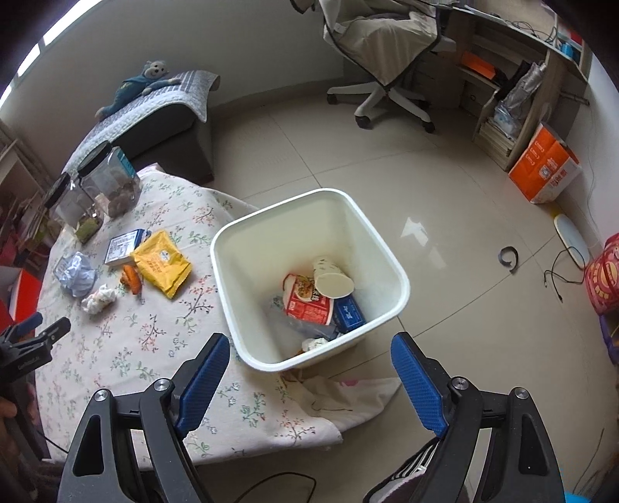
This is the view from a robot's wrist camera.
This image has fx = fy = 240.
Query: Looking at this photo, what's the depth of pixel (x=156, y=165) (cm)? Answer in a sentence.
Result: The depth is 49.5 cm.
Query: What distance is pixel (x=469, y=99) from the camera at (cm)? Tell me briefly.
Result: 99.8 cm, roughly.
Query: Which of these two is further from the camera: pixel (x=243, y=137), pixel (x=320, y=192)? Answer in a sentence.
Result: I'd go with pixel (x=243, y=137).
Query: Between pixel (x=380, y=409) and pixel (x=330, y=93), what's the distance (cm)? Tell me briefly.
Result: About 137.1 cm.
Query: Relative to the camera, is pixel (x=277, y=209) nearer than pixel (x=330, y=93)?
Result: Yes.
Query: Determine the distance from pixel (x=277, y=209) to pixel (x=243, y=137). Use cm. Tell me briefly.
Result: ~82.3 cm
Query: How far away does pixel (x=380, y=409) sit from the point where this was shot (cm)? Tell me briefly.
Result: 39.2 cm, roughly.
Query: Distance from pixel (x=156, y=165) to pixel (x=469, y=99) (cm)? Tell me briefly.
Result: roughly 177.0 cm
